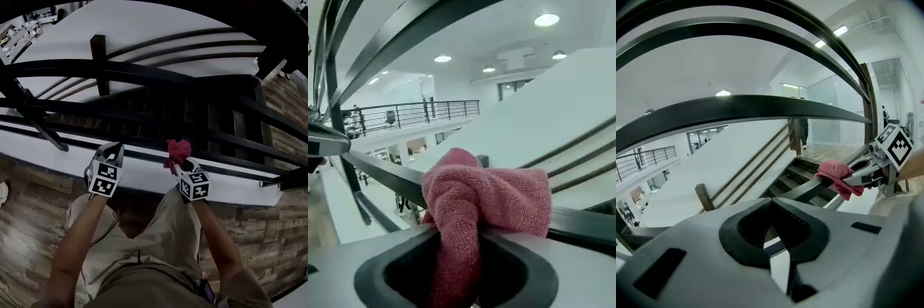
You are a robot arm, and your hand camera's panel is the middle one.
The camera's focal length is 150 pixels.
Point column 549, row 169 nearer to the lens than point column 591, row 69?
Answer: no
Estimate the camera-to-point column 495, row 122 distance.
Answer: 1.86 metres
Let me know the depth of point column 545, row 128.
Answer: 1.48 metres
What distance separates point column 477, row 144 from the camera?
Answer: 2.12 metres
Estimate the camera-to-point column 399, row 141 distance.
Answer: 5.59 metres
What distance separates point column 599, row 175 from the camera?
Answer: 1.20 metres
